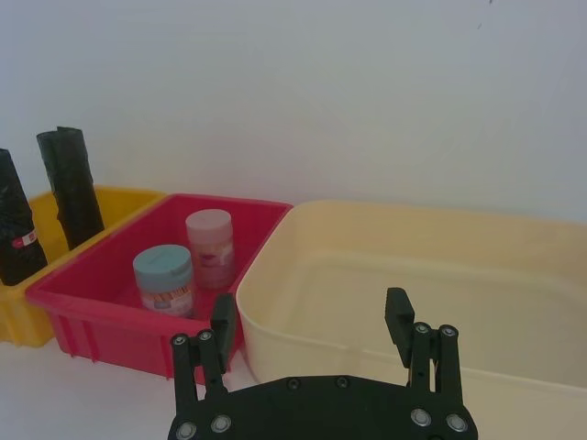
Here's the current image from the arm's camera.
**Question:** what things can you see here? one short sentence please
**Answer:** i can see a yellow bin with black rolls, a red bin with two lidded jars, an empty cream bin and a black gripper.

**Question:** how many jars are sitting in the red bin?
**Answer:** there are two jars in the red bin.

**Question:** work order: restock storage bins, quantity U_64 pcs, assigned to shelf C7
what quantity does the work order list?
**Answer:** U_64 pcs

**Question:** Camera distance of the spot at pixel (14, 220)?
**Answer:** 34.6 cm

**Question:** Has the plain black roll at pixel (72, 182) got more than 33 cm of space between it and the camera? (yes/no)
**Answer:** yes

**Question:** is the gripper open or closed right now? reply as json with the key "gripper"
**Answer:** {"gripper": "open"}

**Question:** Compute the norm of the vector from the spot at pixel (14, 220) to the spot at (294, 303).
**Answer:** 29.1 cm

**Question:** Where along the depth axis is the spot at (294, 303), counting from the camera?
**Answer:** 39.7 cm

